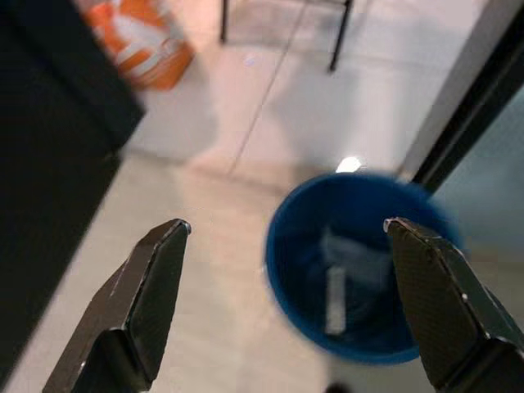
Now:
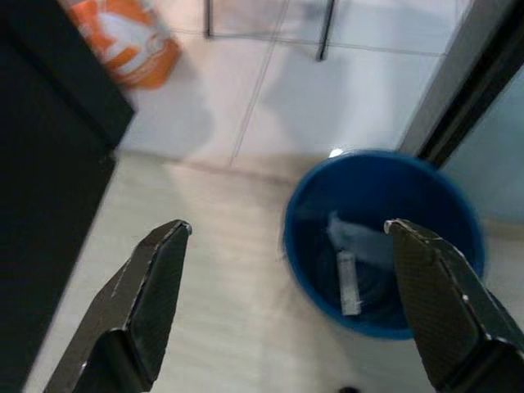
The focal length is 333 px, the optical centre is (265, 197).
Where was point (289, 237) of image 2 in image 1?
[273, 251]
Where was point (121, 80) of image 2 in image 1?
[132, 81]
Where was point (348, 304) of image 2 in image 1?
[334, 320]
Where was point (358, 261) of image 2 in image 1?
[348, 278]
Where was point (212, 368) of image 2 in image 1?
[196, 371]
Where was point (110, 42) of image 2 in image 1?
[124, 44]
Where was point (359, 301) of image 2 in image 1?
[345, 319]
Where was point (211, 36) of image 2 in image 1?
[225, 42]
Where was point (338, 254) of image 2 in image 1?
[328, 269]
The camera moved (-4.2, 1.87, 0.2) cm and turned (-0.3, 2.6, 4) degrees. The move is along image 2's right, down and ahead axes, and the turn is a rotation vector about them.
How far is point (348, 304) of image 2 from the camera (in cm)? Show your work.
In image 1: (334, 320)
Lens distortion: small
Without the rotation = (334, 320) rotated by (0.3, -2.6, -4) degrees = (327, 312)
Disparity in x = 327 - 348 = -21 px
Pixels from centre = 327 - 265 = 62 px
Depth = (focal length * move right - pixels from centre * move ahead) / disparity = (333 * (-4.2) - 62 * 0.2) / (-21) = (-1398.6 - 12.4) / (-21) = -1411 / (-21) = 67.2 cm
